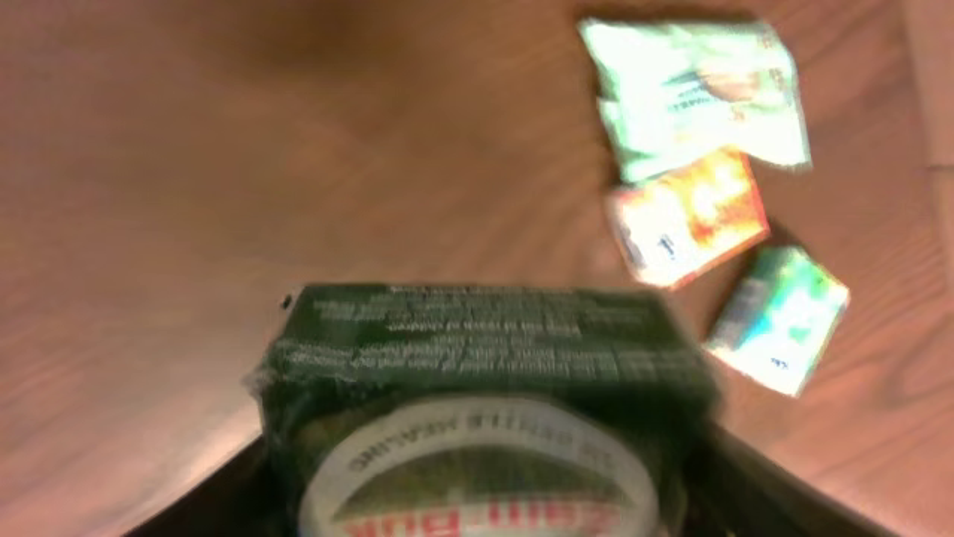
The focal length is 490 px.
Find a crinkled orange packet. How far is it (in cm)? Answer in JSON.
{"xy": [687, 218], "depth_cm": 25.2}
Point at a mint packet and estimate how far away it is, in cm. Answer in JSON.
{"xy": [696, 76], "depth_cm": 23.9}
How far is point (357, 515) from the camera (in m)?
0.067
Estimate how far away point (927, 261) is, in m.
0.357
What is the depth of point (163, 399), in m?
0.212
